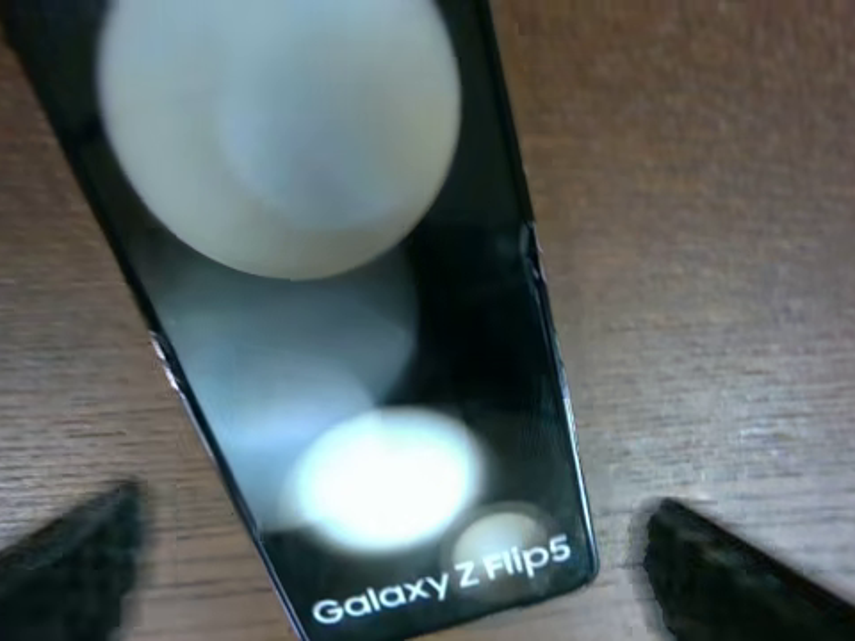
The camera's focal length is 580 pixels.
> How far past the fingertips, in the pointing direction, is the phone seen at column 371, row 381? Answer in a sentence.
For the fingertips to be even with the phone, the arm must advance 2.5 centimetres.
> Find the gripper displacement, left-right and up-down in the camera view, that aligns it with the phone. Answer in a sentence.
Relative to where the gripper currently aims, the phone lies 0.6 centimetres left and 1.2 centimetres up.
